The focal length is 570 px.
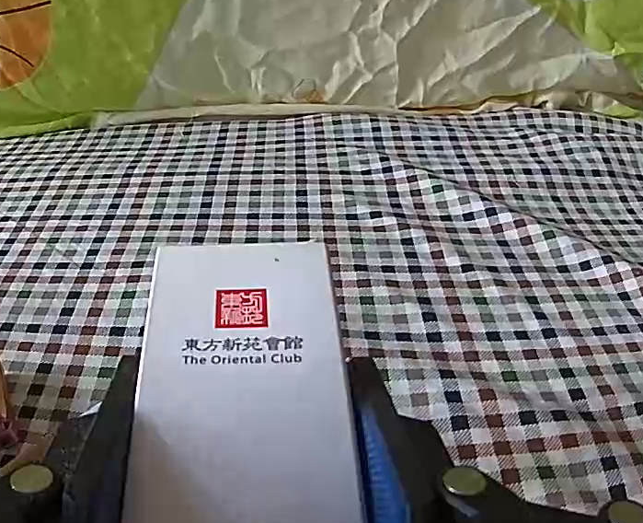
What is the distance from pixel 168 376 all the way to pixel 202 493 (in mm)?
25

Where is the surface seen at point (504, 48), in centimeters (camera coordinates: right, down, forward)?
(15.0, -16.5, 41.1)

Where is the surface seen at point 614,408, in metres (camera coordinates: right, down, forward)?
(0.122, 0.061, 0.205)

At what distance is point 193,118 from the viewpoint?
0.421 metres

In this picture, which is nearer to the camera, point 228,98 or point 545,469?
point 545,469

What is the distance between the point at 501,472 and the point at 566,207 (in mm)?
204

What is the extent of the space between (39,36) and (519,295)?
35.5cm

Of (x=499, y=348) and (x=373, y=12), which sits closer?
(x=499, y=348)

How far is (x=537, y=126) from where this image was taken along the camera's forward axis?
40.9cm

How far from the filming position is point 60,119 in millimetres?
398

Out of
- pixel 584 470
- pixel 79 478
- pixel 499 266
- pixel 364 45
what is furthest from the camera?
pixel 364 45

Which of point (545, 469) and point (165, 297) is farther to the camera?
point (545, 469)

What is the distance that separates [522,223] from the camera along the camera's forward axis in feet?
1.010

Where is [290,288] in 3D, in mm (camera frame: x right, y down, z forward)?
(-7, 6, 123)

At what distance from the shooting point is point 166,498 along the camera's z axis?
0.287 feet

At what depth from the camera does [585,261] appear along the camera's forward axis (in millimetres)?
282

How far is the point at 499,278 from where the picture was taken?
0.276 meters

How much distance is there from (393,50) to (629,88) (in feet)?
0.733

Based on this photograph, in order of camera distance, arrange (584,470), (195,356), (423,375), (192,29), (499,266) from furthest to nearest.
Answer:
(192,29)
(499,266)
(423,375)
(584,470)
(195,356)

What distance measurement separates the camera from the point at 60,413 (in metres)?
0.195

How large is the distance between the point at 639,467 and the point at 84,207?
0.320m

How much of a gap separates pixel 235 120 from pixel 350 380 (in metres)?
0.351

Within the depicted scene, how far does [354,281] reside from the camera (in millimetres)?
271
